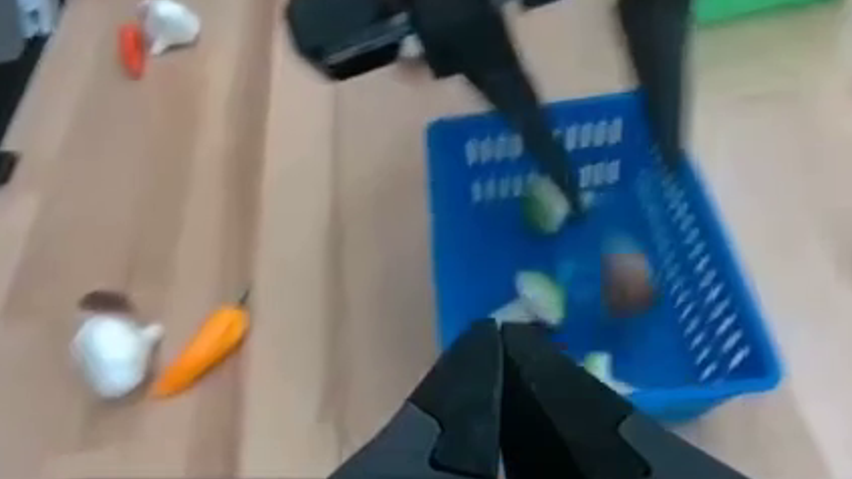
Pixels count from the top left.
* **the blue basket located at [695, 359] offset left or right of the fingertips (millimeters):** 95 to the right
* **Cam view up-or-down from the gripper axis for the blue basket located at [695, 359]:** down
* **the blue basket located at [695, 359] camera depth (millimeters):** 274
